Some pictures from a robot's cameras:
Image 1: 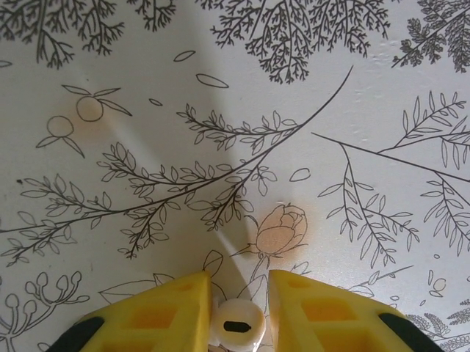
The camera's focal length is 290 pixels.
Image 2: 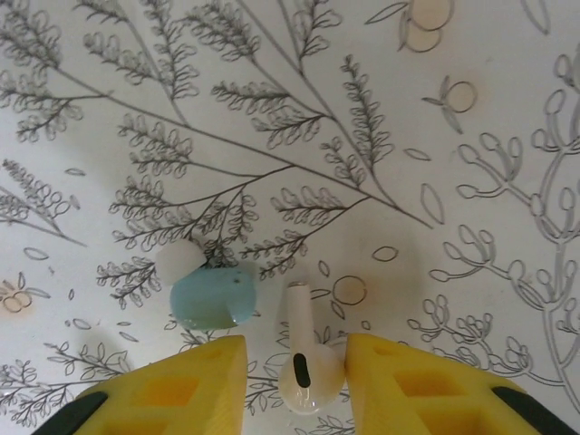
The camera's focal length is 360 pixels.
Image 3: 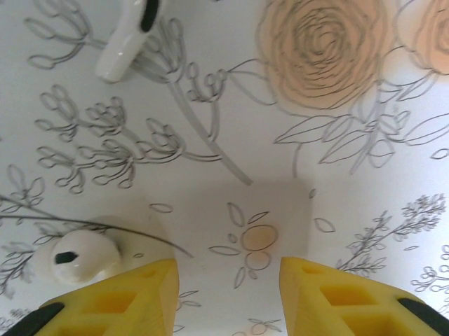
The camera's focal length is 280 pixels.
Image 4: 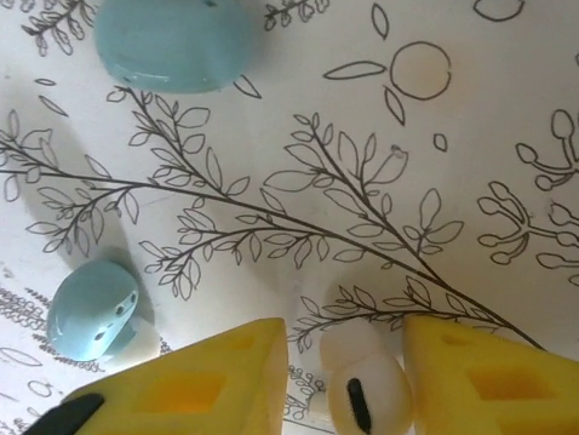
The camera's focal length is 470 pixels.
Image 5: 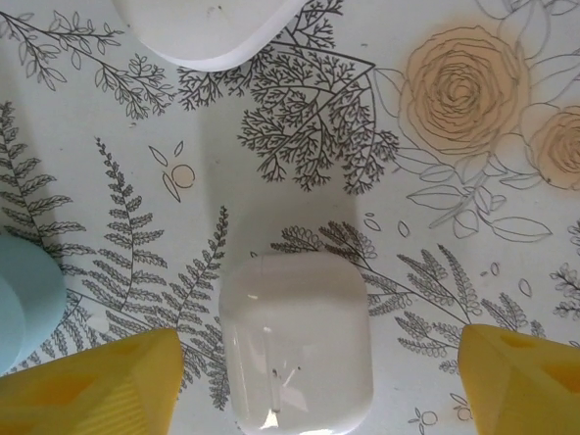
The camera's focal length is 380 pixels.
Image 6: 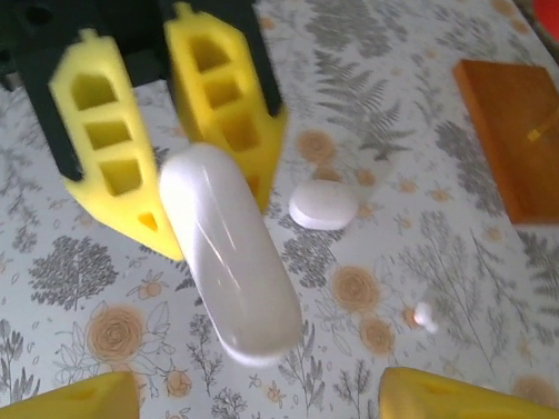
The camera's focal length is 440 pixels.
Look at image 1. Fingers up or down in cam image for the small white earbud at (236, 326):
Down
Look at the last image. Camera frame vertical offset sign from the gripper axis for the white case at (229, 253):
Up
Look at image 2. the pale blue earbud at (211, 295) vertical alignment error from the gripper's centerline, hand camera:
20 mm up
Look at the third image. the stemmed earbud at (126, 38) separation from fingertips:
76 mm
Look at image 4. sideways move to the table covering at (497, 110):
22 mm to the right
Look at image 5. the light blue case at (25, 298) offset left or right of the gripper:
80 mm to the left
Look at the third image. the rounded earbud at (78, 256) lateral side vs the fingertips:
Left
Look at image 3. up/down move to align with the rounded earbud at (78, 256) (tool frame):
12 mm up
